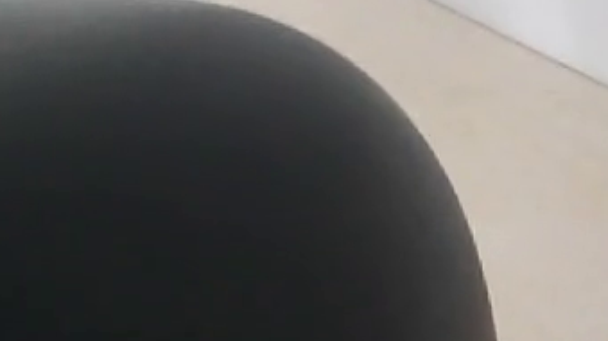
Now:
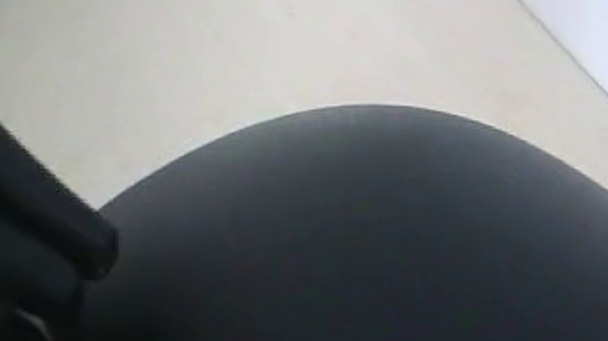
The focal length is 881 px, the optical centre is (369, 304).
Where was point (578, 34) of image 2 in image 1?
[507, 14]
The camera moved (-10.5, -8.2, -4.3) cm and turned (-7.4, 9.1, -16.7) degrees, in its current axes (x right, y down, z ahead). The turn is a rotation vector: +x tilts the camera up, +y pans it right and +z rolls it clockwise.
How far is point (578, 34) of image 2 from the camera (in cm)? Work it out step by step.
In image 1: (507, 14)
Lens distortion: small
With the camera's turn undone = (507, 14) rotated by (7.4, -9.1, 16.7) degrees = (467, -75)
Parallax in x = 467 − 578 = -111 px
Pixels from centre = 467 − 369 = 98 px
Depth = (focal length × move right − pixels from centre × move ahead) ÷ parallax = (881 × (-10.5) − 98 × (-4.3)) ÷ (-111) = (-9250.5 − (-421.4)) ÷ (-111) = -8829.1 ÷ (-111) = 79.5 cm
